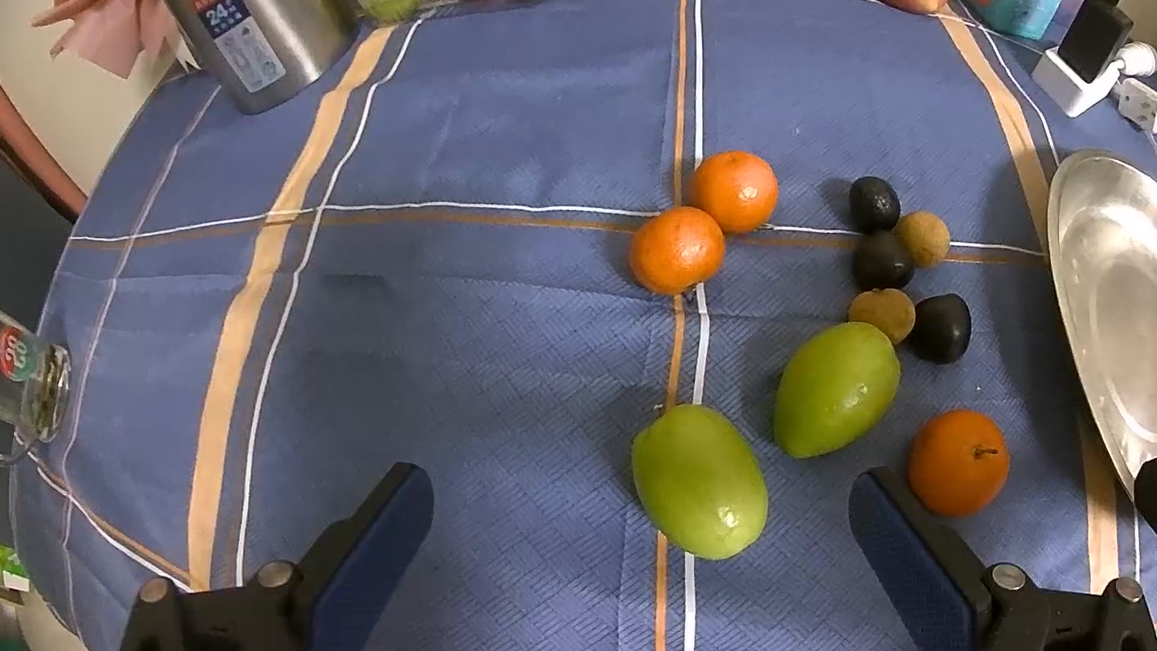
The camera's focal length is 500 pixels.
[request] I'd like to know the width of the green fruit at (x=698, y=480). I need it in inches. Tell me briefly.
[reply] Somewhere near 1.5 inches.
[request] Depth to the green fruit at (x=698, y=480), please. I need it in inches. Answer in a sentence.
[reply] The camera is 5.6 inches from the green fruit at (x=698, y=480).
